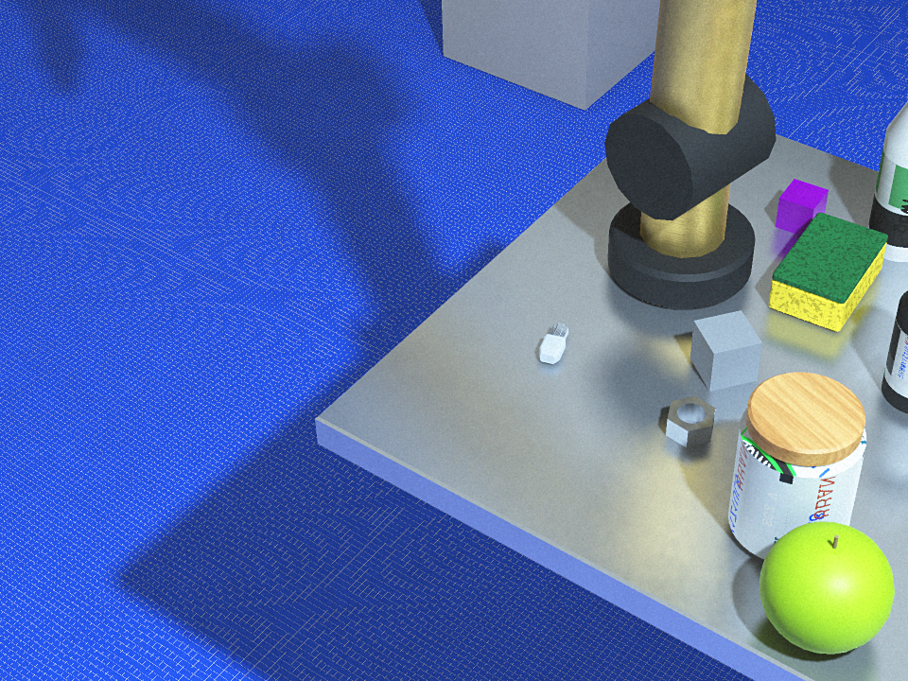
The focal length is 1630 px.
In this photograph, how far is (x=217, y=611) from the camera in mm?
1904

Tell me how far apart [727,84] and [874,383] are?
24.8 cm

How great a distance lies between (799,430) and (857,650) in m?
0.145

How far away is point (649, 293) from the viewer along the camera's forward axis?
1.272m

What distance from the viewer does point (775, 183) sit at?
1395mm

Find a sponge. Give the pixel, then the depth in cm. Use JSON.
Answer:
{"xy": [828, 271], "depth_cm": 125.2}

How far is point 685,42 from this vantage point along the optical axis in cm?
114.0

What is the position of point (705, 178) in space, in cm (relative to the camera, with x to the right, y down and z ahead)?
(18.3, -11.8, 119.1)

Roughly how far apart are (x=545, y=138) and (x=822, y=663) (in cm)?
165.0

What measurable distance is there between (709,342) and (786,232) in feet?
0.651

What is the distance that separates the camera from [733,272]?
1.263 m

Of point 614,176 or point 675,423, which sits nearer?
point 675,423

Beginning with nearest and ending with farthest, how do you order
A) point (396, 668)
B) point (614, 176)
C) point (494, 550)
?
1. point (614, 176)
2. point (396, 668)
3. point (494, 550)

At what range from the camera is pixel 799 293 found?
1.248 meters

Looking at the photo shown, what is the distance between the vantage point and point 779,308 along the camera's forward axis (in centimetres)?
126.8

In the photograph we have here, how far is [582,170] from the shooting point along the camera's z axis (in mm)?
2523

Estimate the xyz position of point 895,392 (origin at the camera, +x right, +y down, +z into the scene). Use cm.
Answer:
(32.0, 3.8, 118.4)

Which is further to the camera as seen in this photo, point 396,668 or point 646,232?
point 396,668
